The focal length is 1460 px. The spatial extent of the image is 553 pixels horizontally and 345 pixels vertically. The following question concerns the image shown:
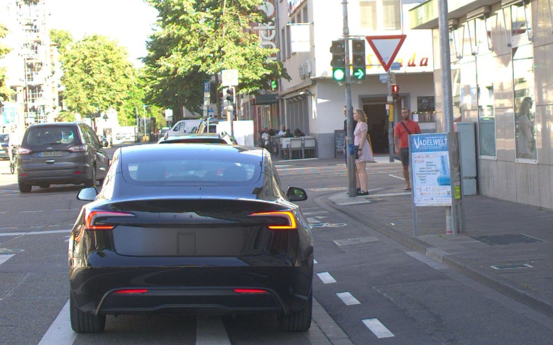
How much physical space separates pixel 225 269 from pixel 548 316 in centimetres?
273

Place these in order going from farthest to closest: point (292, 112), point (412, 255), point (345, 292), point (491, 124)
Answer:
point (292, 112) → point (491, 124) → point (412, 255) → point (345, 292)

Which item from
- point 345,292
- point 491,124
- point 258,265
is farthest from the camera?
point 491,124

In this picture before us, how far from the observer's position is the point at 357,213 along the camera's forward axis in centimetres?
2448

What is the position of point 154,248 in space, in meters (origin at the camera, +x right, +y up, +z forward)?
(-0.85, -0.53, 10.10)

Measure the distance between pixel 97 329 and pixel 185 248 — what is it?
1.07 metres

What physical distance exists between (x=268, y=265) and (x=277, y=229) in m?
0.26

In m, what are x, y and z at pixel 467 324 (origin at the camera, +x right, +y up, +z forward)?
(1.46, -1.16, 11.19)

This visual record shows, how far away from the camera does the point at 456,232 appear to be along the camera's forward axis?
1905 cm

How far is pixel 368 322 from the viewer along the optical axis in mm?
11846

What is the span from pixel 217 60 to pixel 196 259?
51568mm

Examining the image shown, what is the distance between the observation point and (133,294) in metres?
10.0

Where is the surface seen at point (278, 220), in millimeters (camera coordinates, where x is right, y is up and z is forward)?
(16, -330, 10173)

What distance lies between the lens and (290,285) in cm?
1029

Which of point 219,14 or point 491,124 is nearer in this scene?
point 491,124

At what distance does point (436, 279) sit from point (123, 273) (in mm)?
5164

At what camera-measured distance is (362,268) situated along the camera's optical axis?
16.0 metres

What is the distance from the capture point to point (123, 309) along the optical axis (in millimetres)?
10076

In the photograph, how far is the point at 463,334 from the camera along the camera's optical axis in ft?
35.1

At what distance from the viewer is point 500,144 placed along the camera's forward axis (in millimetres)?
25960

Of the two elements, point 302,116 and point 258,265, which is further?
point 302,116

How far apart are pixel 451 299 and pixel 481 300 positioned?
0.35 meters

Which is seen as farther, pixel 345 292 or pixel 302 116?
pixel 302 116
